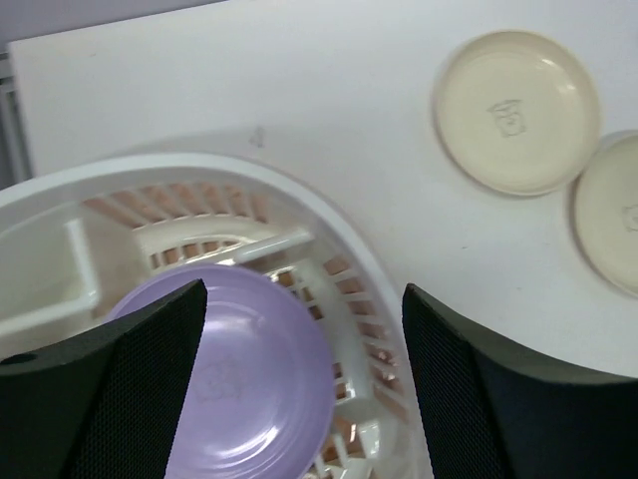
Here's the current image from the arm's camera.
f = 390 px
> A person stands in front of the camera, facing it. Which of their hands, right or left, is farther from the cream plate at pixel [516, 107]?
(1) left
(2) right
2
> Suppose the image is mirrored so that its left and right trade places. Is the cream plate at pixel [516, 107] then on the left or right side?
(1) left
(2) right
1
